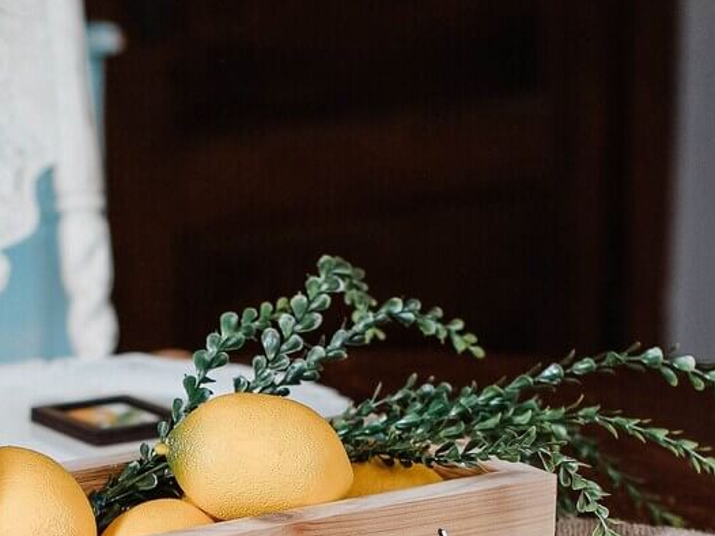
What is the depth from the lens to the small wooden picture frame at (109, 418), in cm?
164.7
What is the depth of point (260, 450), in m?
1.26
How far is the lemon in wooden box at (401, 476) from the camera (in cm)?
133.5
